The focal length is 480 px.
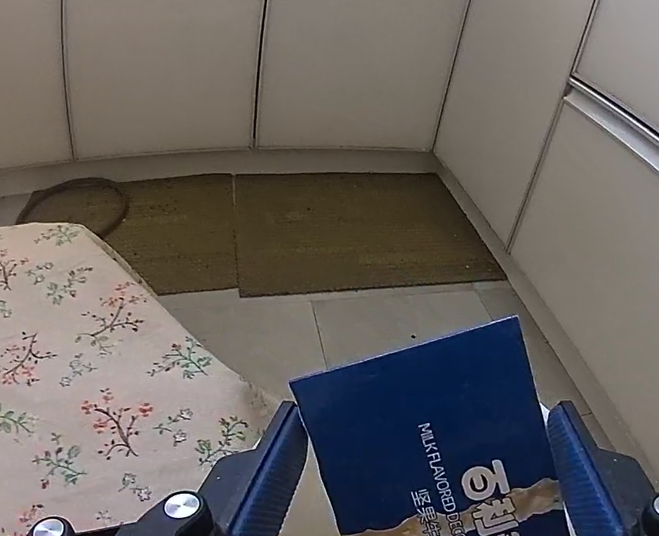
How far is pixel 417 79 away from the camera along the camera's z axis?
37.42 inches

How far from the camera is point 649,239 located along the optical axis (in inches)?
18.22

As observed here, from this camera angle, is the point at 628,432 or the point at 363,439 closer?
the point at 363,439

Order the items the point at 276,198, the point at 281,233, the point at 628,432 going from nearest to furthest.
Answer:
the point at 628,432 < the point at 281,233 < the point at 276,198

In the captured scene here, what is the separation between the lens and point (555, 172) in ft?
2.085

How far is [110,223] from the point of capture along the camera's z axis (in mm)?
898

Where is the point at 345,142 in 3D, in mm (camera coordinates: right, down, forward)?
(30, -272, 1029)

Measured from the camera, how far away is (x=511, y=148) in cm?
75.3

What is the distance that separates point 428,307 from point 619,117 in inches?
17.01

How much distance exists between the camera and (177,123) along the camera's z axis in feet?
3.046

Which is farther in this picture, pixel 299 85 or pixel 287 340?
pixel 299 85

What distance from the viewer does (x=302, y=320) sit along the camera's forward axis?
748 millimetres

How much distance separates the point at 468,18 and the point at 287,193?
526mm

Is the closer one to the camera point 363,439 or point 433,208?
point 363,439

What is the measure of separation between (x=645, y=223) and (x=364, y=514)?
20.49 inches

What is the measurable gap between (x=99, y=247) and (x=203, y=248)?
1.400ft

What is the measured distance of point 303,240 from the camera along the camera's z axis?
900mm

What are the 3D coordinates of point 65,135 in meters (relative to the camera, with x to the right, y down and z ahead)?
(-0.567, -0.277, 0.882)

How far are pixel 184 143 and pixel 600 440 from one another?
937mm

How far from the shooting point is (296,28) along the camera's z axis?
2.777 ft

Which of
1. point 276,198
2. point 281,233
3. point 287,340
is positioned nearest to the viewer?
point 287,340

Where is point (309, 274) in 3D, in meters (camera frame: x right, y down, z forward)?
(-0.034, 0.011, 0.833)
